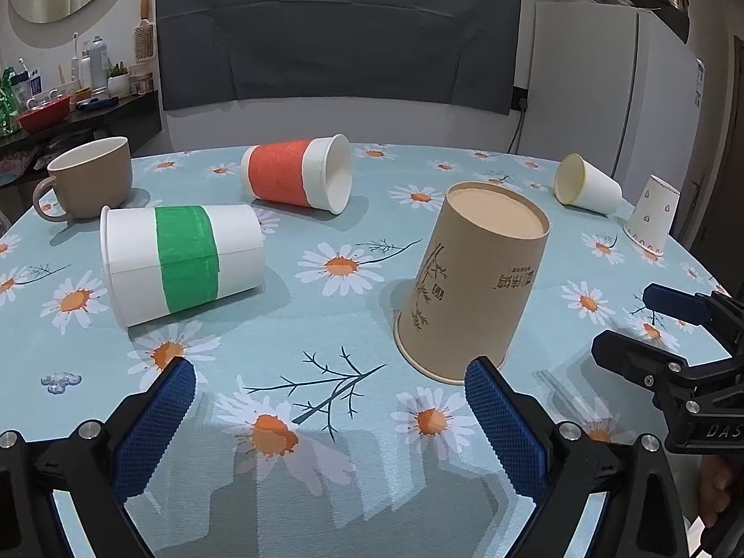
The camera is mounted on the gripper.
[INFO] the orange-banded cup at (x=306, y=172) len (cm): 10.7
[INFO] less depth (the orange-banded cup at (x=306, y=172) vs the brown paper cup at (x=485, y=248)): brown paper cup
[INFO] the beige mug at (x=90, y=177) range from camera (cm): 26.1
[INFO] the orange-banded cup at (x=306, y=172) breadth (cm): 5.7
